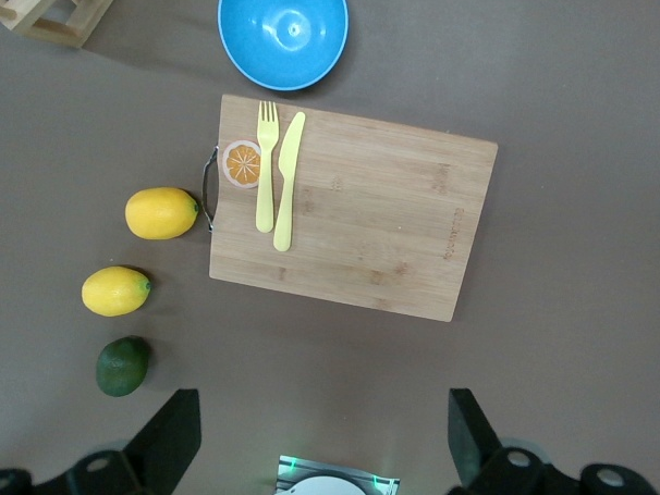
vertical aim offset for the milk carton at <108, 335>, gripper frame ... not in this picture
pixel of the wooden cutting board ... <359, 223>
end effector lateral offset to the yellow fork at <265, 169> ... left: 9.5 centimetres
